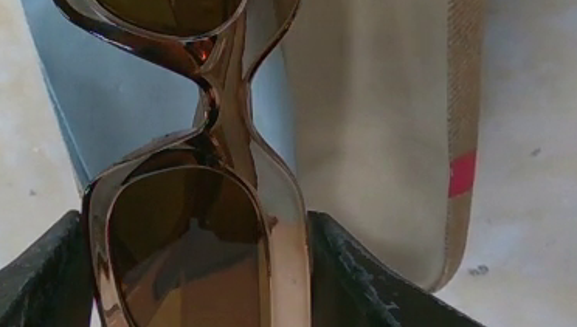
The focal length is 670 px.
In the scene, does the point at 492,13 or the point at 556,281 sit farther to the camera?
the point at 556,281

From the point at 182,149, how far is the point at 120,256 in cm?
2.6

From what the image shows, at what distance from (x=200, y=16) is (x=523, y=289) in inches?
6.27

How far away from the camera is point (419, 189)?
16.9 centimetres

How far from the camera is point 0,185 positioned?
0.23m

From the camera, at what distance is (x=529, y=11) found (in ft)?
0.60

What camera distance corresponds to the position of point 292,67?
19.7cm

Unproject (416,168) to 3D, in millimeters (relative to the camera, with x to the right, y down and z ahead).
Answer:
(31, 1, 168)

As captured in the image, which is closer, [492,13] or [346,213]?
[492,13]

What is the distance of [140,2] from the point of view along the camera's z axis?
10.6 centimetres

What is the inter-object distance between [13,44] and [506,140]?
0.15 meters

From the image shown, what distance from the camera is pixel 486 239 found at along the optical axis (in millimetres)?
217

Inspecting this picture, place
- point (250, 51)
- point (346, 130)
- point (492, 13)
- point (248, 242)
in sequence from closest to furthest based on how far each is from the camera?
point (250, 51) < point (248, 242) < point (492, 13) < point (346, 130)

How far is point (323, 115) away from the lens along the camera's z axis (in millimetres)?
204

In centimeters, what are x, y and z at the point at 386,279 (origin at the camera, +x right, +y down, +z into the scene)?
(1.5, 1.8, 10.6)

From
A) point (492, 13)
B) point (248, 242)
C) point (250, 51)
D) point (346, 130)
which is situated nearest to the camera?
point (250, 51)

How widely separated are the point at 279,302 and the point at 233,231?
0.063 ft

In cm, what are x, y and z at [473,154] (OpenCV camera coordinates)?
(4.1, -0.2, 15.5)

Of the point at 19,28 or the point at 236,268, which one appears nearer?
the point at 236,268

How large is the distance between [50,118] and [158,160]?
11.2 cm

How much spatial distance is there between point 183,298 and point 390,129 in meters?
0.09

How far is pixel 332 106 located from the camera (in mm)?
202

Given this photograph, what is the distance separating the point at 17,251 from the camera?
0.25 m
